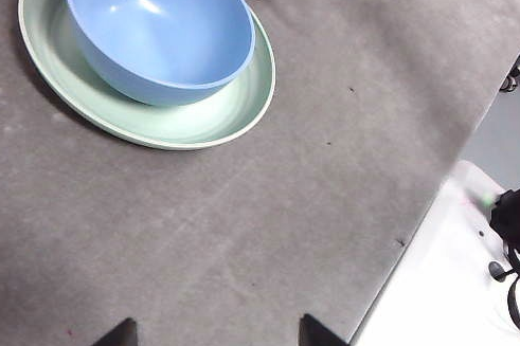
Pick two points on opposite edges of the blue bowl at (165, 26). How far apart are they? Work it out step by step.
Actual size ≈ 13.2 cm
Edge pixels: (76, 33), (253, 33)
Size in pixels = 253 - 76 = 177 px
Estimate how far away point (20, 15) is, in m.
0.324
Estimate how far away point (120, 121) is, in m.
0.348
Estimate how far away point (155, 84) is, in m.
0.317
